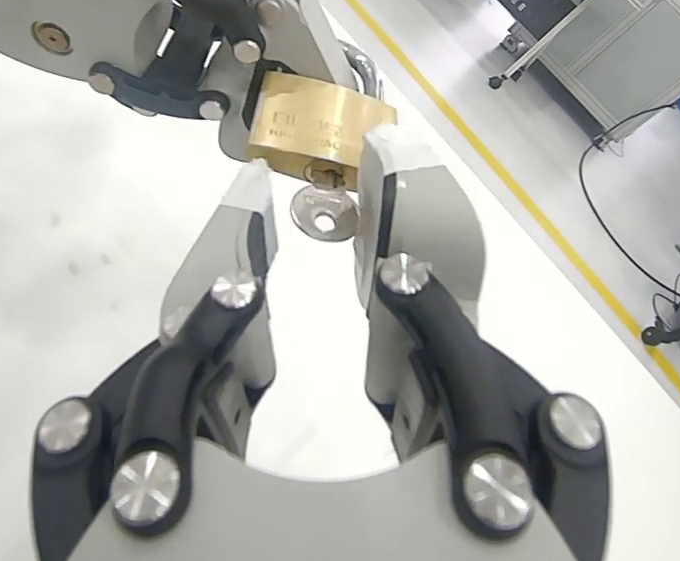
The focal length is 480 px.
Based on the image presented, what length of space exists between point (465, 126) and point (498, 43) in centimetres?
120.3

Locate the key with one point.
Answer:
(324, 213)

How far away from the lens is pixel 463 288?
0.332ft

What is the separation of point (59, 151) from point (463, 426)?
0.28 metres

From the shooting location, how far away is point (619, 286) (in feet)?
6.67

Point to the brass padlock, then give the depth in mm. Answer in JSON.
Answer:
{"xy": [316, 125], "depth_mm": 137}

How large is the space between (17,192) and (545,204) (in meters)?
2.11

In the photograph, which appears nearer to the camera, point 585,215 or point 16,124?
point 16,124

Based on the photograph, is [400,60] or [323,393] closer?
[323,393]

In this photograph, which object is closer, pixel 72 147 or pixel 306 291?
pixel 72 147

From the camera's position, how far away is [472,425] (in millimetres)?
72

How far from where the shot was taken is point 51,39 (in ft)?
0.39

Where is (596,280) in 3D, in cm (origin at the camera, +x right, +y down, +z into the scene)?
(100.9, -0.5, 196.0)

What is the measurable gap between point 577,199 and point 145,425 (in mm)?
2473

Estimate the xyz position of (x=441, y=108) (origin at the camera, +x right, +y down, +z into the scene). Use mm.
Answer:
(452, -730, 1982)

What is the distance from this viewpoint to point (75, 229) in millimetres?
255

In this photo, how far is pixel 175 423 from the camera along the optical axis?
7.0cm

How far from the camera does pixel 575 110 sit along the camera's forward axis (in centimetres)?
284.9

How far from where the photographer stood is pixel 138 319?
10.15 inches
